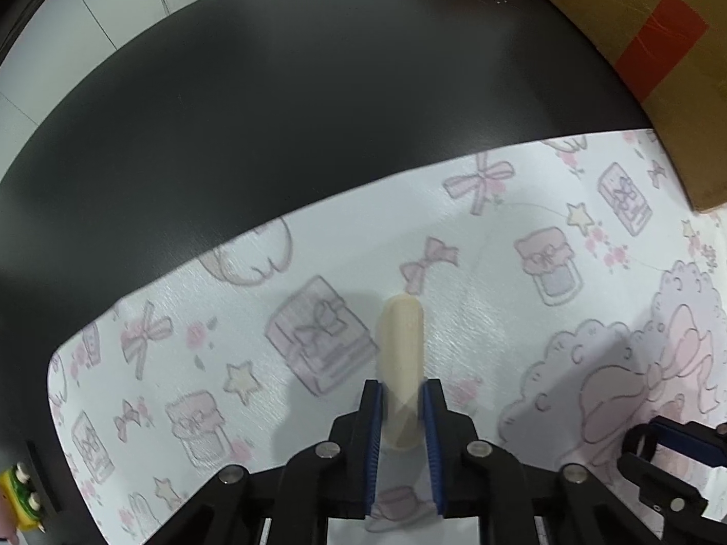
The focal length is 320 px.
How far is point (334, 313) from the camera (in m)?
0.13
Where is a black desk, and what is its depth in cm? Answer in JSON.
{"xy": [291, 121], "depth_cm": 13.9}
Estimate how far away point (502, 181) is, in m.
0.14
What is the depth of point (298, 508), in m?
0.06
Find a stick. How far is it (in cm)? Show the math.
Position in the image: (402, 349)
Endpoints: (399, 294), (402, 449)
Apparent size = sqrt((402 - 399)^2 + (449 - 294)^2) = 155 px
True size: about 6.6 cm
Distance from the camera = focal length * true size / apparent size = 320 * 6.6 / 155 = 13.6 cm
